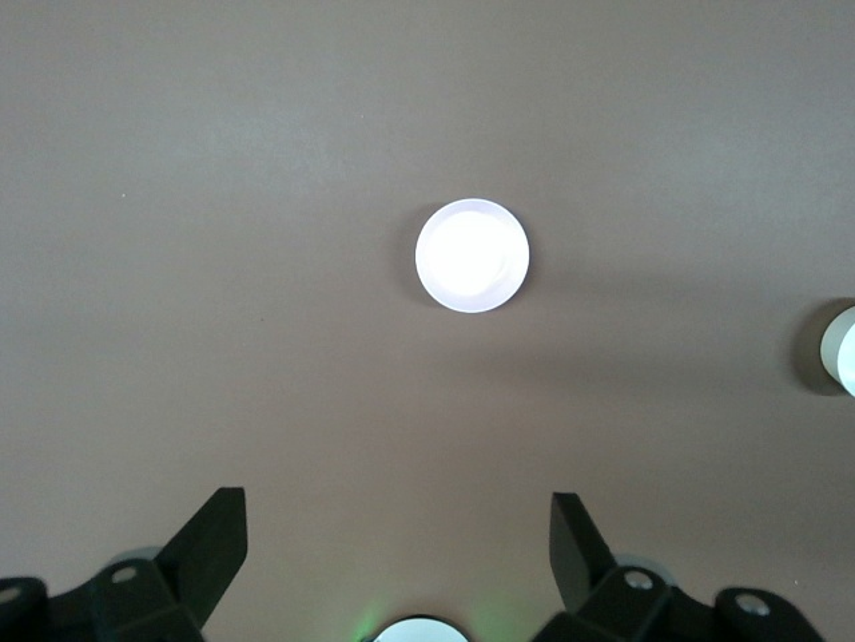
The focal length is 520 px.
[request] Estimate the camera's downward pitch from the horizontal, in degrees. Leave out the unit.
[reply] 78
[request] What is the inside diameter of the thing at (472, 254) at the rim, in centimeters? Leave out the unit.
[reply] 11.3
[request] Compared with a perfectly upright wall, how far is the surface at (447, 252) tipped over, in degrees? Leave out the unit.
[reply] 85
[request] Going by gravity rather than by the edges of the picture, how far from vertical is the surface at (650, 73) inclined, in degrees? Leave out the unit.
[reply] 90
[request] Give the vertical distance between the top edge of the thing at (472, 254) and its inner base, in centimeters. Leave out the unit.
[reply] 2.1
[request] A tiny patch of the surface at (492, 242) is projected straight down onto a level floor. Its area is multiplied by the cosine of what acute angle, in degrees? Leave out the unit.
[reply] 16
